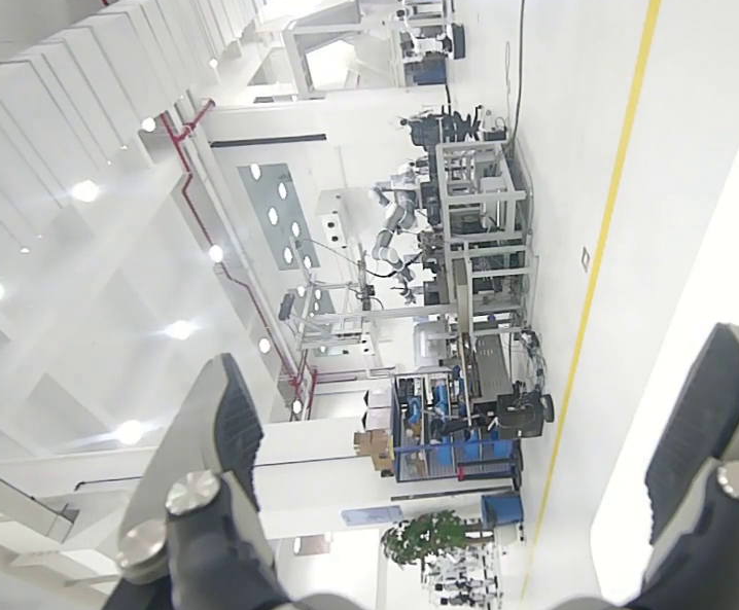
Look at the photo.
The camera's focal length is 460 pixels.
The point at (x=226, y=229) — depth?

The camera is 749.2 centimeters from the point at (x=226, y=229).

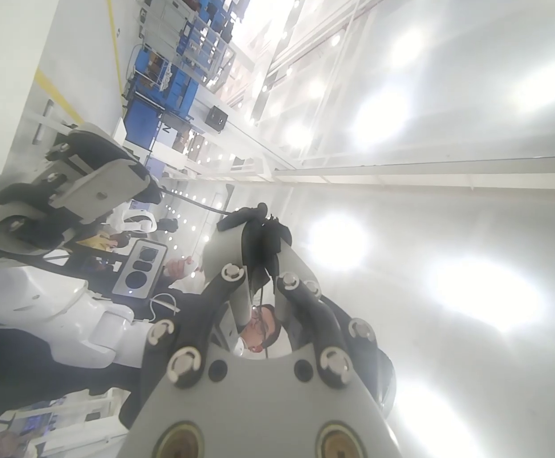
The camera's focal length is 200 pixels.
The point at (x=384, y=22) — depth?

The camera is 495.0 centimeters from the point at (x=384, y=22).

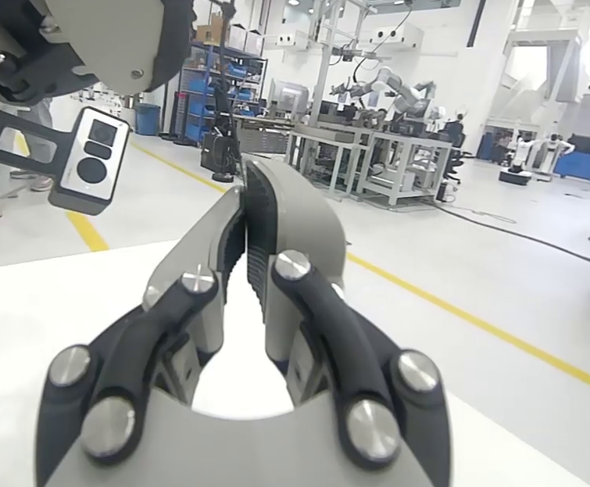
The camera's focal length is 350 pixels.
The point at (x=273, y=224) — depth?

The camera is 10.1 centimeters from the point at (x=273, y=224).

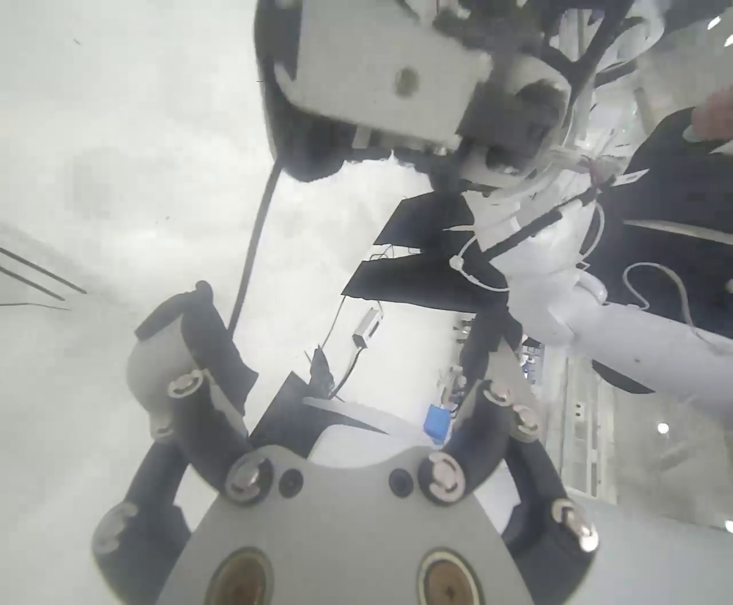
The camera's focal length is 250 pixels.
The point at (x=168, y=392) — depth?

The camera is 7.8 centimeters from the point at (x=168, y=392).

